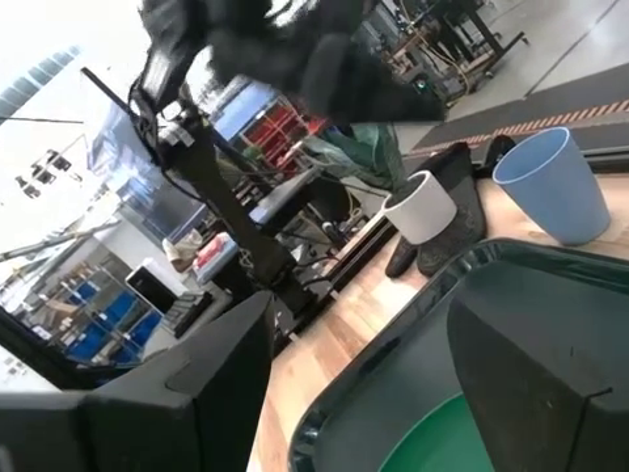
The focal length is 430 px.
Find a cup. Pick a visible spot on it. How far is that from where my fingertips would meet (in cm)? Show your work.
Where the fingertips would meet: at (365, 312), depth ≈ 10.9 cm
Cup: at (544, 175), depth ≈ 39.9 cm
Forward = object depth − fingertip depth = 39.9 − 10.9 = 29.0 cm
Right of the fingertips ≈ 19.8 cm
Down from the fingertips ≈ -8.0 cm
Straight-line distance = √(forward² + right² + down²) = √(29.0² + 19.8² + (-8.0)²) = 36.0 cm
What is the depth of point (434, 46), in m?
5.077
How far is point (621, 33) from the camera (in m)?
3.242
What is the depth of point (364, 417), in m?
0.491
